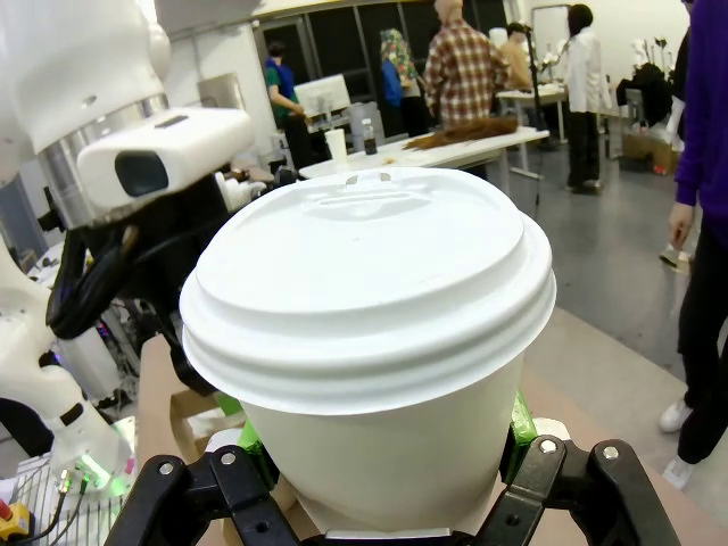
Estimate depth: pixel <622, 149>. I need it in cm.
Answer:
413
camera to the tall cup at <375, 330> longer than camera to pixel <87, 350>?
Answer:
no
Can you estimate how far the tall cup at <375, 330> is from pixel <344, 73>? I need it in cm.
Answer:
647
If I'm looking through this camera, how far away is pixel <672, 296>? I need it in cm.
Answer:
194
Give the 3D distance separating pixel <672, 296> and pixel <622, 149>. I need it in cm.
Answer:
306
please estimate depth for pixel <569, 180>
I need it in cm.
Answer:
348
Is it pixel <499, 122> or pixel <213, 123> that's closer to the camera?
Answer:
pixel <213, 123>
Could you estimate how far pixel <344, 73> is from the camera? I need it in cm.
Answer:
571
